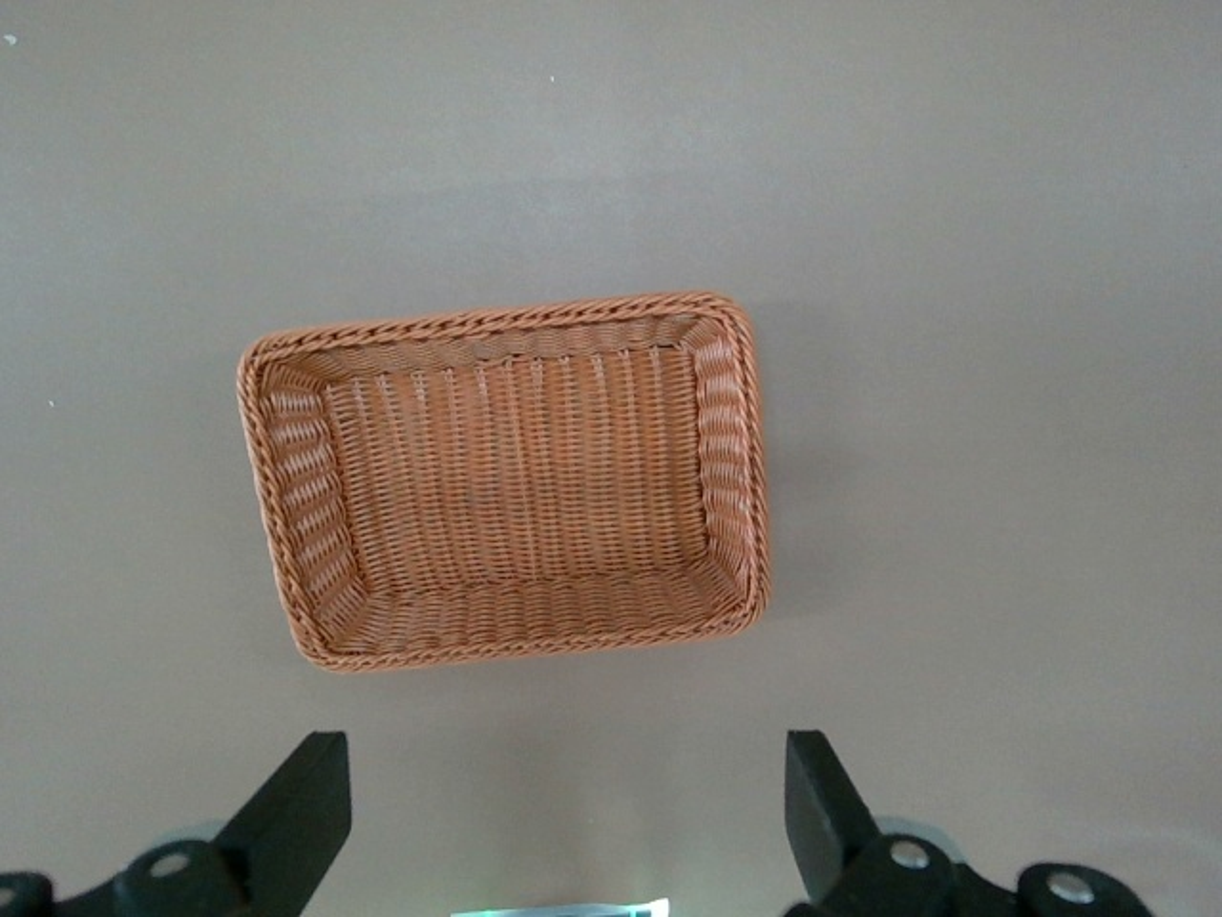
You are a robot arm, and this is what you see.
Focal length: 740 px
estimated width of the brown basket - 24 cm
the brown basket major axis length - 35 cm
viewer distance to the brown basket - 49 cm
